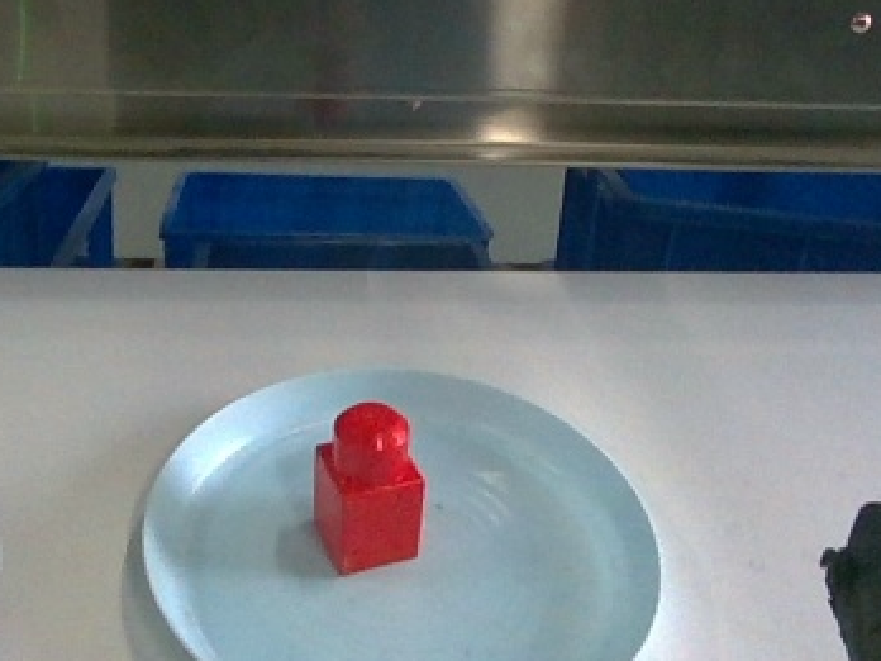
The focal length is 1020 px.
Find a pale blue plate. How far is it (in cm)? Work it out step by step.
Pixel: (532, 619)
Edges: (143, 564), (659, 564)
Apparent size = 659 - 143 = 516 px
True size ≈ 17.7 cm
Depth = focal length * true size / apparent size = 1020 * 17.7 / 516 = 35.0 cm
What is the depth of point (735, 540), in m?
0.390
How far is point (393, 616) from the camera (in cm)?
34.5
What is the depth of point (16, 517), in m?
0.379
